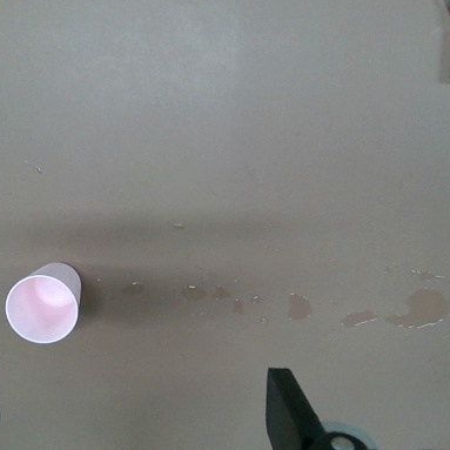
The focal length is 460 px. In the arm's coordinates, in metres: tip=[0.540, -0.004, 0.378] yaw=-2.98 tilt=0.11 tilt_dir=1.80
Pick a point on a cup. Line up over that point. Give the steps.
Cup: at (44, 301)
Spot straight below the gripper: (152, 193)
Error right in the image ≈ -0.136 m
Error up in the image ≈ -0.130 m
Image right, in the arm's axes = (cos(yaw), sin(yaw)) = (cos(-2.98), sin(-2.98)) = (-0.987, -0.161)
Image up, in the arm's axes = (-sin(yaw), cos(yaw)) = (0.161, -0.987)
Move = error right · image right + error up · image up = -0.136 · (-0.987, -0.161) + (-0.130) · (0.161, -0.987) = (0.113, 0.150) m
Goal = tip + move = (0.540, -0.004) + (0.113, 0.150) = (0.653, 0.146) m
Length of the move = √(0.113² + 0.150²) = 0.188 m
Lined up before moving (within 0.02 m)? 0.188 ≥ 0.02, so no
